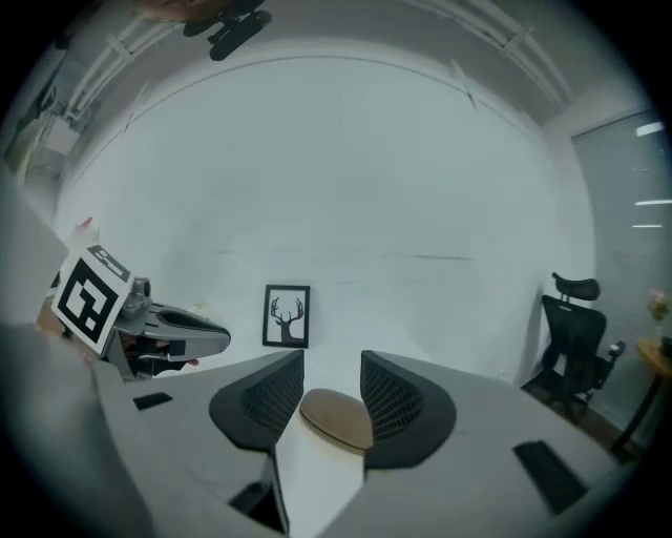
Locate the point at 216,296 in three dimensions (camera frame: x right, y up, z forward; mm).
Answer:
(-446, -94, 521)

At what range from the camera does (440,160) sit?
0.521 metres

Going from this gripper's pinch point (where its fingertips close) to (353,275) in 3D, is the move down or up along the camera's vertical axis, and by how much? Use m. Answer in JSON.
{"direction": "up", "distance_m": 0.040}

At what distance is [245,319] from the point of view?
1.738ft

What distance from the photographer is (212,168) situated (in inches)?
18.99

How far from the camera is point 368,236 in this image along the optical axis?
53.2 centimetres

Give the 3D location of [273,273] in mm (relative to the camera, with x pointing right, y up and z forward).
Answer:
(-209, -6, 527)

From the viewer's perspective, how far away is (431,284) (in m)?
0.553

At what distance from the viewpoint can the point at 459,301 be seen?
0.565m

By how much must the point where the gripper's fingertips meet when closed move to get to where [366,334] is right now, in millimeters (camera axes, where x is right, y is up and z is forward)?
(127, -176, 445)

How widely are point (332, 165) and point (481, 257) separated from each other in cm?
74.0

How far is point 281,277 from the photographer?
530mm

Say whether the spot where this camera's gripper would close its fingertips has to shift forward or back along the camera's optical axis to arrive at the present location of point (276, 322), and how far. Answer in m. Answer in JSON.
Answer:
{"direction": "forward", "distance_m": 0.384}

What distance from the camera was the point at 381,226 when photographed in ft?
1.743

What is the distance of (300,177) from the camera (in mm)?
507

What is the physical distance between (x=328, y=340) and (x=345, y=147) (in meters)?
0.714

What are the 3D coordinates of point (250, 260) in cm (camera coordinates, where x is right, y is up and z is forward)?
(-29.5, 4.2, 52.1)

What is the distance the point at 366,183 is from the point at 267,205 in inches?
14.26

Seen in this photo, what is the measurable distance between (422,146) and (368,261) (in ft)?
1.824

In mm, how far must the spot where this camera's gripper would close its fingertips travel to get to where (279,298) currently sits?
442

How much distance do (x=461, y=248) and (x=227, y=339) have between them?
0.785 m

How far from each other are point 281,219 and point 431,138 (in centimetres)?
73.5
